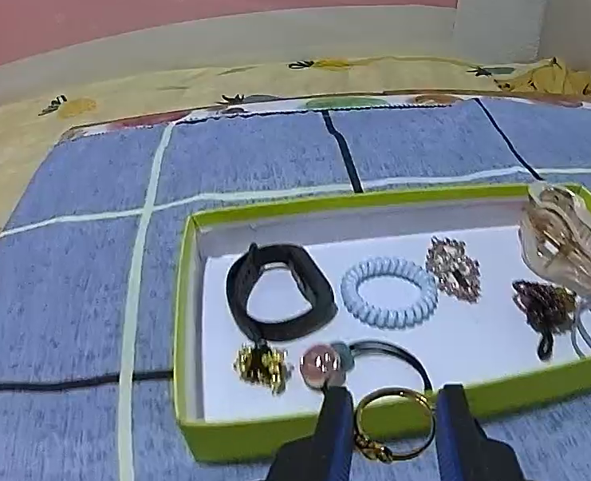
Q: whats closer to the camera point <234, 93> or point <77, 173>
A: point <77, 173>
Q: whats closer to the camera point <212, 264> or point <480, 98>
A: point <212, 264>
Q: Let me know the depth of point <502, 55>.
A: 1379 millimetres
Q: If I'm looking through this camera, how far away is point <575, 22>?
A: 1154 millimetres
